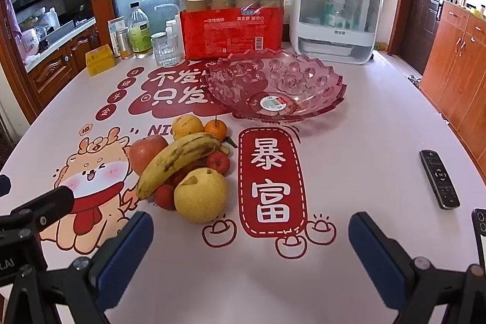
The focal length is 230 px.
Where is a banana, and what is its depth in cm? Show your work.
Location: (178, 159)
Endpoints: (164, 148), (179, 170)
Apparent span = √((179 - 164)² + (170 - 148)²) = 27 px
Real span ≈ 3.6 cm
Depth = focal length × real span / apparent span = 230 × 3.6 / 27 = 30.7 cm
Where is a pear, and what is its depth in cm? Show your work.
Location: (200, 195)
Endpoints: (200, 167), (200, 223)
Apparent span = 223 - 167 = 56 px
Real span ≈ 7.0 cm
Depth = focal length × real span / apparent span = 230 × 7.0 / 56 = 28.8 cm
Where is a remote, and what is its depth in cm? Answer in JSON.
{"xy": [439, 178], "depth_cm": 30.8}
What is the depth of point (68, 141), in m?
0.404
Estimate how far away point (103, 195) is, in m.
0.315
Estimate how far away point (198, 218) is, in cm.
26.8
